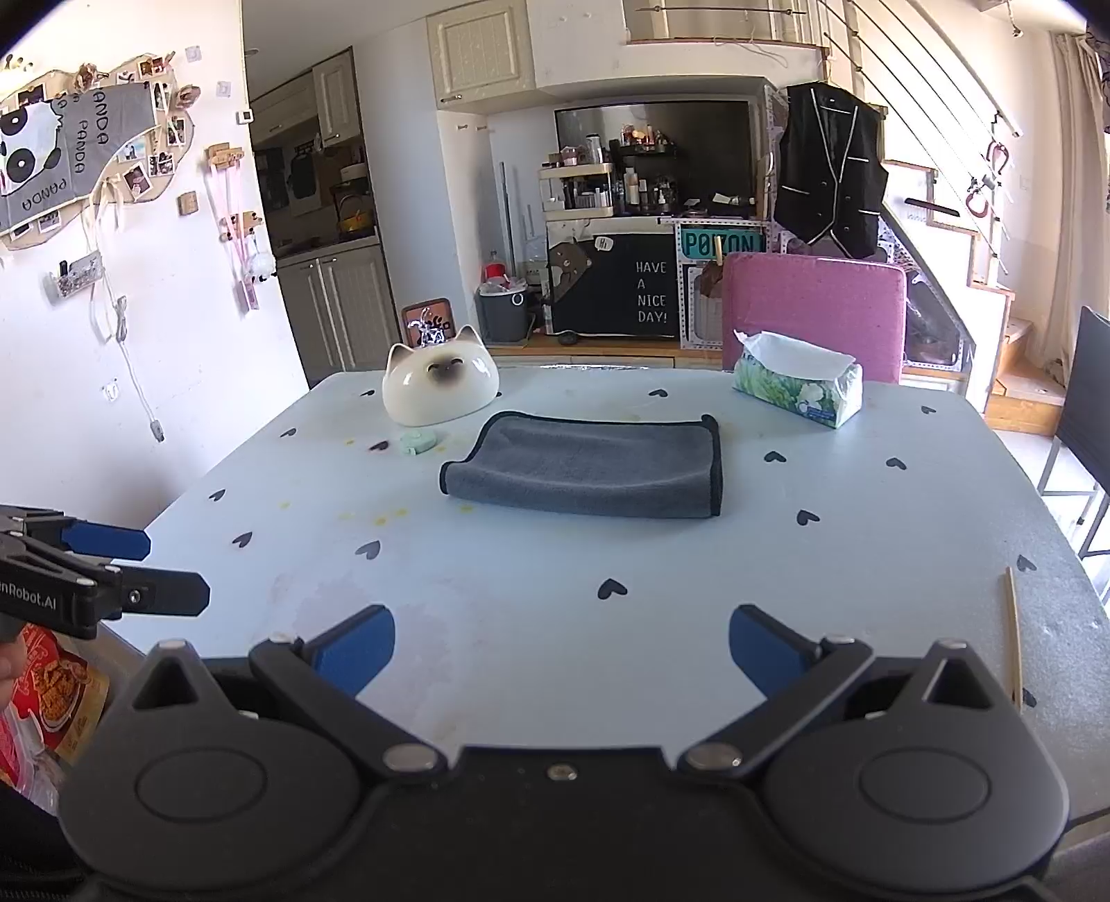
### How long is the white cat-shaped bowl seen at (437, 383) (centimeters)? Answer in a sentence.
The maximum extent of the white cat-shaped bowl seen at (437, 383) is roughly 17.1 cm.

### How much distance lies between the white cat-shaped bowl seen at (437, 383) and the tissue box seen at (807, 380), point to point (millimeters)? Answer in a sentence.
The actual distance between the white cat-shaped bowl seen at (437, 383) and the tissue box seen at (807, 380) is close to 496 mm.

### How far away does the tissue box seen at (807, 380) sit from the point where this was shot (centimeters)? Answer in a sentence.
From the lens, the tissue box seen at (807, 380) is about 60.3 cm away.

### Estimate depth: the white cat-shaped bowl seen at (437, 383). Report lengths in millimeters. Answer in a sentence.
The depth of the white cat-shaped bowl seen at (437, 383) is 696 mm.

